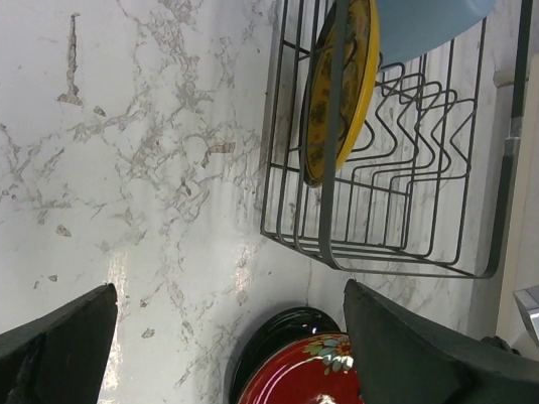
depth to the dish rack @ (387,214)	18.4 inches
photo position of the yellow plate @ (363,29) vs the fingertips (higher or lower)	Higher
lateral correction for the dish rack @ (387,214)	Right
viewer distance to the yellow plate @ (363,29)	9.6 inches
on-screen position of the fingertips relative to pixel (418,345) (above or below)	Above
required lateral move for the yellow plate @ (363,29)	Right
